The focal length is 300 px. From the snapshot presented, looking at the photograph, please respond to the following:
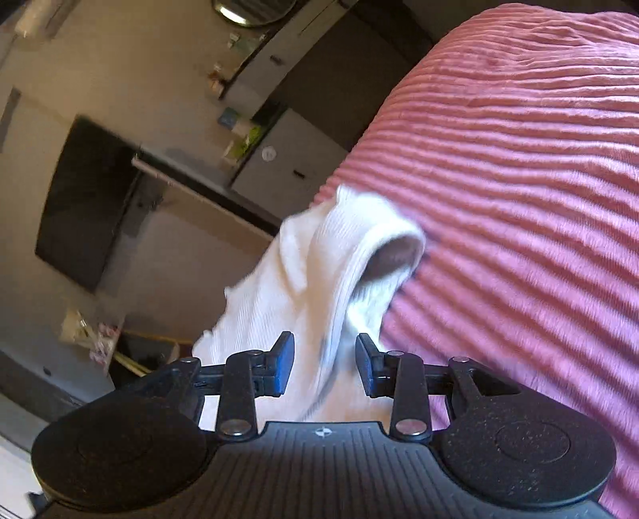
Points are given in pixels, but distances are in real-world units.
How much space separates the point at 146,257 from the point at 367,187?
1.771 meters

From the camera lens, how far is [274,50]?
89.4 cm

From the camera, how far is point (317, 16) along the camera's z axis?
849 millimetres

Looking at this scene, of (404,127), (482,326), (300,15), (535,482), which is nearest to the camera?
(535,482)

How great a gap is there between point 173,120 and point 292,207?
799mm

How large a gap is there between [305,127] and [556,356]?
116.6 centimetres

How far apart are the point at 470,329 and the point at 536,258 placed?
0.046 m

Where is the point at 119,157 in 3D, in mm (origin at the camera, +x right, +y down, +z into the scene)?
(-1087, -604, 1225)

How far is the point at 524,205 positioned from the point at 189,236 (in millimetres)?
1773

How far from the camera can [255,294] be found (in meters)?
0.344

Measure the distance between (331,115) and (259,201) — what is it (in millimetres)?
680

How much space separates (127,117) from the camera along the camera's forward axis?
1138mm

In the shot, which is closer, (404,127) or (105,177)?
(404,127)

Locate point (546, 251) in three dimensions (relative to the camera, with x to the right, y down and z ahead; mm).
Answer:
(101, -9, 107)

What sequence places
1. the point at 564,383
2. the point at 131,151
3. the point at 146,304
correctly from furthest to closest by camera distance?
the point at 146,304 > the point at 131,151 > the point at 564,383

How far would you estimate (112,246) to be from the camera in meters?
1.507

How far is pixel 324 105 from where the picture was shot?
140.2 cm

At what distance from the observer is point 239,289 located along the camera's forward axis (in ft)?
1.279

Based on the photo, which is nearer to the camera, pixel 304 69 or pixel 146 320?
pixel 304 69

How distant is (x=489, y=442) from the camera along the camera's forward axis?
1.82 inches

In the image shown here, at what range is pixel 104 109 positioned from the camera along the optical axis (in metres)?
1.067

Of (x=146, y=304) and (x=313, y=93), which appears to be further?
(x=146, y=304)

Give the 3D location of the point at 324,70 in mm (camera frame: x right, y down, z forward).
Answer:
(1, -1047, 1292)
